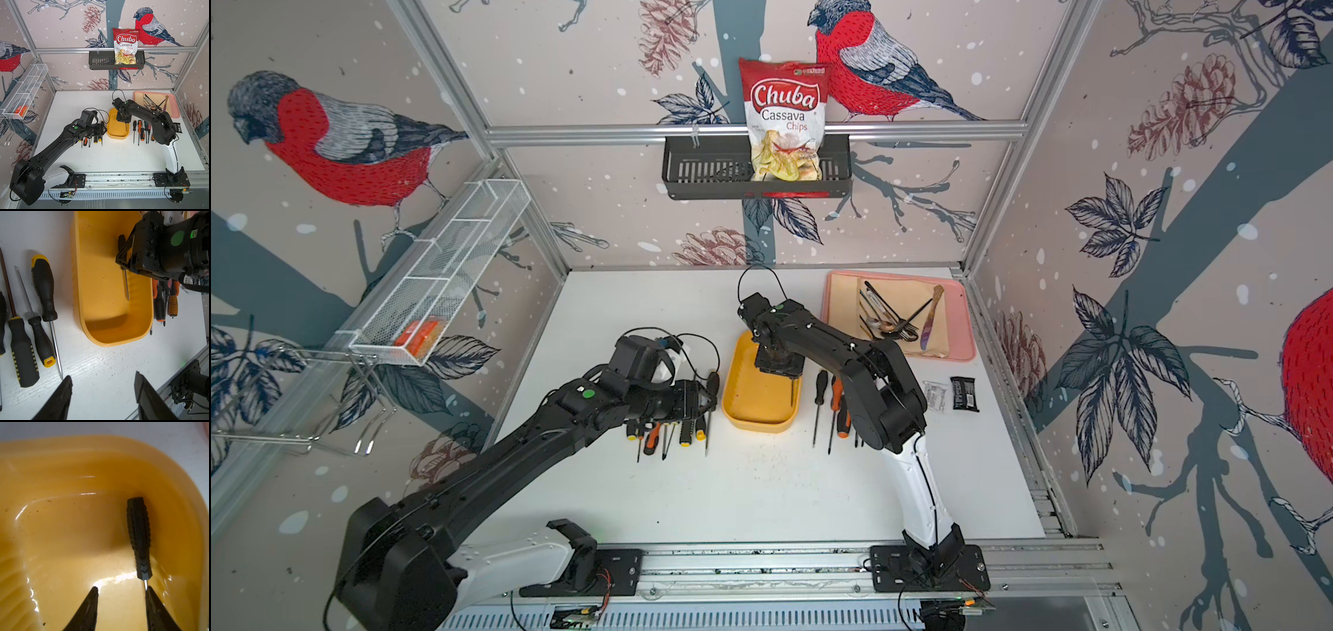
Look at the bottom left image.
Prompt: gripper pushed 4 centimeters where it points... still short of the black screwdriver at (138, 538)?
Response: no

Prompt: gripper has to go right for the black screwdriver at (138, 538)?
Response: yes

